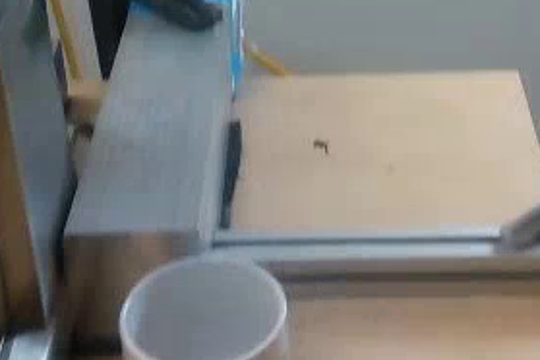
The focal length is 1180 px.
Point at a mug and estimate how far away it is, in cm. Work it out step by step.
Location: (206, 349)
Endpoints: (122, 359), (288, 352)
Size in pixels = sqrt((288 - 122)^2 + (359 - 352)^2) = 166 px
Actual size: about 7.9 cm
Distance = focal length * actual size / size in pixels = 1180 * 7.9 / 166 = 56.2 cm
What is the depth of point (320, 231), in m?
0.730
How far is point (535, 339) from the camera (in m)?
0.680
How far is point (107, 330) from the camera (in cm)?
67.9
